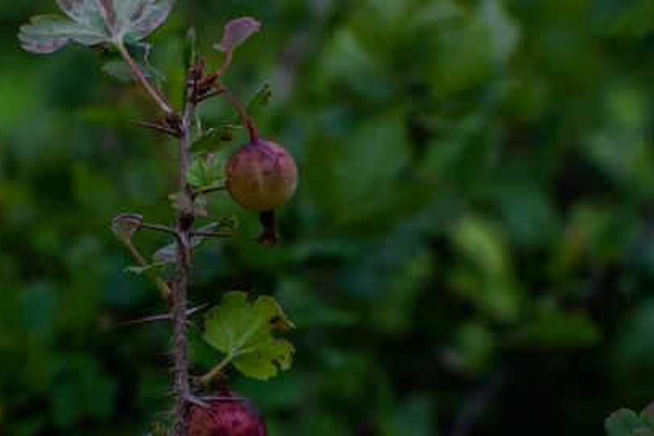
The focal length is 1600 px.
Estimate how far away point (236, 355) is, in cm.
29.8
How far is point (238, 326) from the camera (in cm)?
29.8
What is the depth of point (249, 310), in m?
0.296
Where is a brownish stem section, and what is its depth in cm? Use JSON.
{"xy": [180, 377], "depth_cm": 29.0}
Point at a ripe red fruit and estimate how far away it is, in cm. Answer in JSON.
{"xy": [262, 181], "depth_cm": 29.1}
